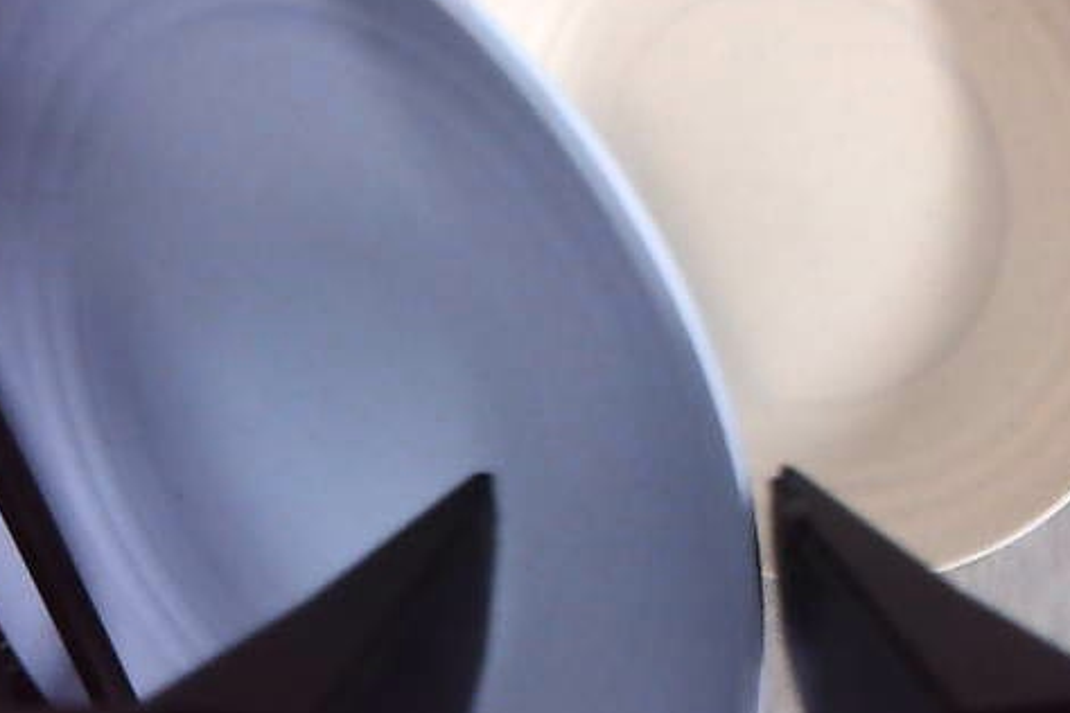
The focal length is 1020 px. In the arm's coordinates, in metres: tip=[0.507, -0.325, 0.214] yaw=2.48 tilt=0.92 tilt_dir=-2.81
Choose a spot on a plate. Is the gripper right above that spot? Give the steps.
Plate: at (879, 93)
Spot straight below the gripper: (512, 570)
Gap right in the picture ~ 0.094 m
Gap up in the picture ~ 0.115 m
Picture right, in the arm's axes = (cos(yaw), sin(yaw)) = (cos(2.48), sin(2.48)) = (-0.789, 0.614)
Picture up, in the arm's axes = (-sin(yaw), cos(yaw)) = (-0.614, -0.789)
Move = gap right * picture right + gap up * picture up = 0.094 * (-0.789, 0.614) + 0.115 * (-0.614, -0.789) = (-0.145, -0.033) m
New position = tip + move = (0.507, -0.325) + (-0.145, -0.033) = (0.362, -0.358) m
Distance to move = sqrt((-0.145)**2 + (-0.033)**2) = 0.149 m
Lined up (within 0.02 m)? 0.149 >= 0.02, so no
